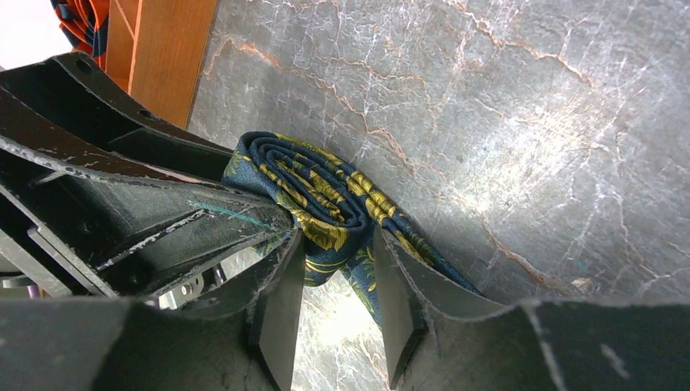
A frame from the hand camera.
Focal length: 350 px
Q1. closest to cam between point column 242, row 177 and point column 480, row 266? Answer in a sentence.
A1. Point column 480, row 266 is in front.

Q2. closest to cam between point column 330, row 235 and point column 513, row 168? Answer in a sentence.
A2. Point column 513, row 168 is in front.

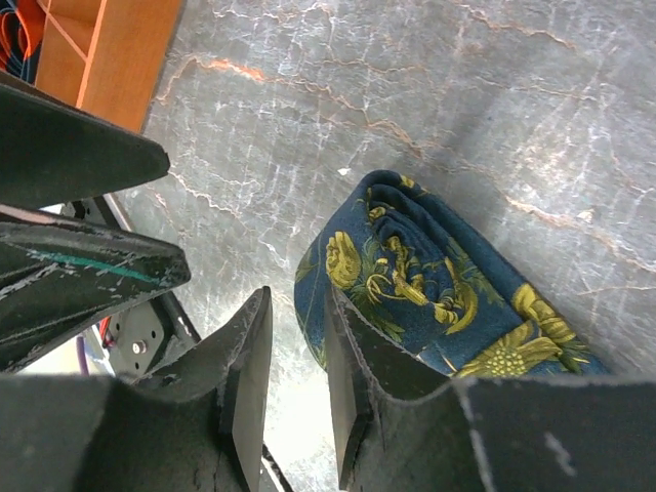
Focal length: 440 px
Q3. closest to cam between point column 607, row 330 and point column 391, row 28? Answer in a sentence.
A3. Point column 607, row 330 is in front.

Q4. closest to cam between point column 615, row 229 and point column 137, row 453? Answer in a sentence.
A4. Point column 137, row 453 is in front.

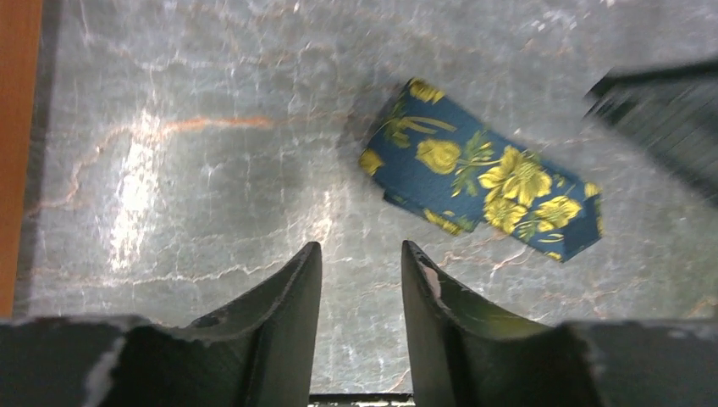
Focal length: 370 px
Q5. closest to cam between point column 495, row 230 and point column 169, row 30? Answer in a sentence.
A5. Point column 169, row 30 is in front.

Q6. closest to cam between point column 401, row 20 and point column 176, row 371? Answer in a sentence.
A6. Point column 176, row 371 is in front.

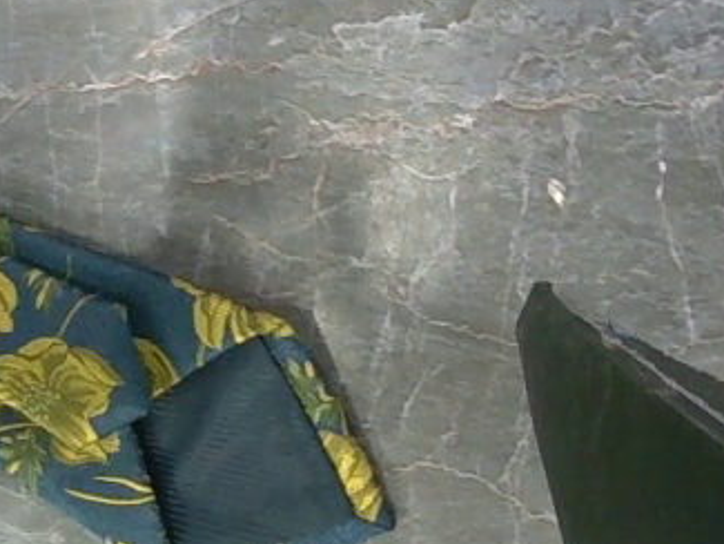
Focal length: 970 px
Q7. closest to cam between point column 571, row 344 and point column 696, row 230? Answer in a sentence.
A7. Point column 571, row 344 is in front.

